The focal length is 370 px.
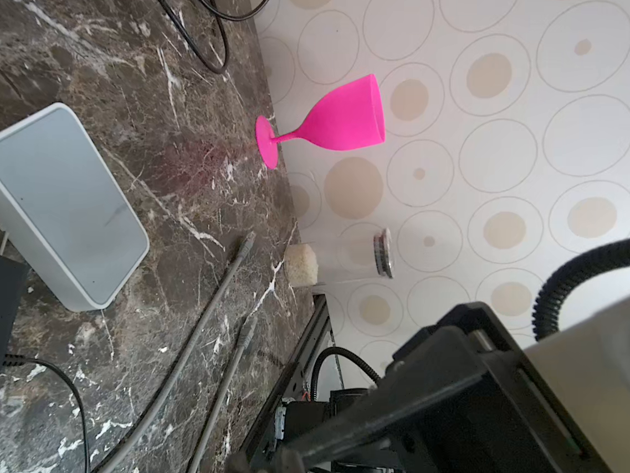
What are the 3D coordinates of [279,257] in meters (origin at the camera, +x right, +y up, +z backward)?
(-0.057, -0.030, -0.552)

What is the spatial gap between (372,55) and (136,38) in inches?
16.67

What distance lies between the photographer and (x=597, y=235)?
63.6 cm

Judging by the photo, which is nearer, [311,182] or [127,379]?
[127,379]

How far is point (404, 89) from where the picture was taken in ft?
2.110

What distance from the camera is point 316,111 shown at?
0.518m

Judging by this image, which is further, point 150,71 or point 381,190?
point 381,190

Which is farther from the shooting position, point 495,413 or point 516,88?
point 516,88

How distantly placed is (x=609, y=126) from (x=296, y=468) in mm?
688

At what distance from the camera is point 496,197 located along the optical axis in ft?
2.139

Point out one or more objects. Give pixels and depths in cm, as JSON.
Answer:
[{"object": "switch", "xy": [54, 203], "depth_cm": 18.8}]

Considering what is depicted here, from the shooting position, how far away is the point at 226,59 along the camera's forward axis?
462 mm

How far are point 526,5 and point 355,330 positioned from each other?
0.548m

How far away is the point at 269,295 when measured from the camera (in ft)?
1.622

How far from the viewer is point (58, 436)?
188 mm

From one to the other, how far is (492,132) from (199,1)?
18.19 inches

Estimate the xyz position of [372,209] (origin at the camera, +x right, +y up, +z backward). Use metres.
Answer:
(0.097, 0.042, -0.697)

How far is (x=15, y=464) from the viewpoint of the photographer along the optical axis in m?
0.164
